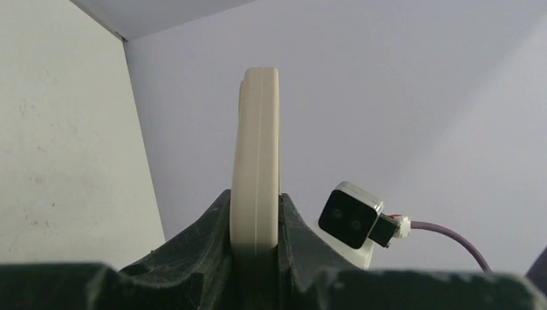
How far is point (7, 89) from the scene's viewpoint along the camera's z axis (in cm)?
44.8

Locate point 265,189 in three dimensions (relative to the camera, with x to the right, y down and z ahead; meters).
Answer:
(-0.002, 0.009, 0.102)

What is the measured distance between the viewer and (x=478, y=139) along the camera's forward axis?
0.79 metres

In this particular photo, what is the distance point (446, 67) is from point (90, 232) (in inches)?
29.66

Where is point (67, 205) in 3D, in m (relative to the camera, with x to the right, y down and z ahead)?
(-0.275, 0.067, 0.499)

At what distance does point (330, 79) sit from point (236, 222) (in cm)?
76.9

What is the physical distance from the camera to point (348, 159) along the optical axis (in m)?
0.81

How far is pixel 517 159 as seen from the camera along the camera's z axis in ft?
2.55

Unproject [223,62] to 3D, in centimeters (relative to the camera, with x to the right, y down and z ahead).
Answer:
(-11.3, -21.0, 85.9)

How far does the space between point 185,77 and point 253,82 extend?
0.78 meters

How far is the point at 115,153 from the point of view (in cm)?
66.4

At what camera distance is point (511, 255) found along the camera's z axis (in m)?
0.76

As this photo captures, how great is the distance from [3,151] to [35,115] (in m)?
0.08

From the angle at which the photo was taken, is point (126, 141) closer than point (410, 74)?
Yes

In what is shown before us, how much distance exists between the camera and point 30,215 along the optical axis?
429 mm

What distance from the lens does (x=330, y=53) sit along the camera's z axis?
83.9 cm

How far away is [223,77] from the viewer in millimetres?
854

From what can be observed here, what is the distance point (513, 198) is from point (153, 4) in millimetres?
846

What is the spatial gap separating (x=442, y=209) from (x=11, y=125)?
0.75 m

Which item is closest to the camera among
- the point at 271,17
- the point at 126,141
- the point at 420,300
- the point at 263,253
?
the point at 420,300

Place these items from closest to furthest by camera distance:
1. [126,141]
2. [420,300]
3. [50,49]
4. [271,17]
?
[420,300]
[50,49]
[126,141]
[271,17]

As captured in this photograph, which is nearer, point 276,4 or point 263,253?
point 263,253
